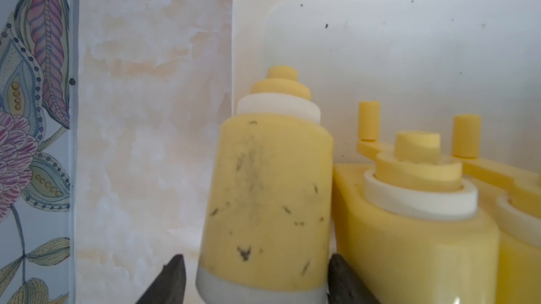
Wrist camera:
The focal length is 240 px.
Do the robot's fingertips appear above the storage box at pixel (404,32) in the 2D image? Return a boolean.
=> False.
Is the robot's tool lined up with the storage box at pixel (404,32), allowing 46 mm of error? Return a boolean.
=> false
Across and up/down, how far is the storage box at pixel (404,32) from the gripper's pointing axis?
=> It's 0.09 m to the right and 0.07 m up in the gripper's frame.
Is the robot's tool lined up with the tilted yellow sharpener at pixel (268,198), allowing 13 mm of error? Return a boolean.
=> false
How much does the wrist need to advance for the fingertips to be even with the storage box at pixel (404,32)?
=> Something like 0.09 m.
